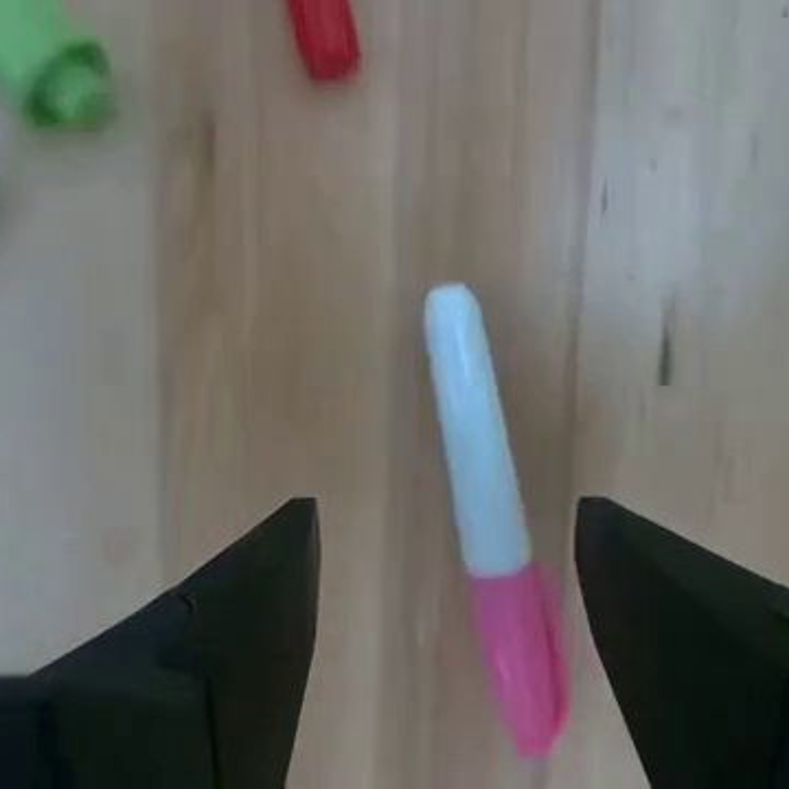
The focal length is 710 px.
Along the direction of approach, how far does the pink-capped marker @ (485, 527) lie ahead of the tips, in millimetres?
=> 11mm
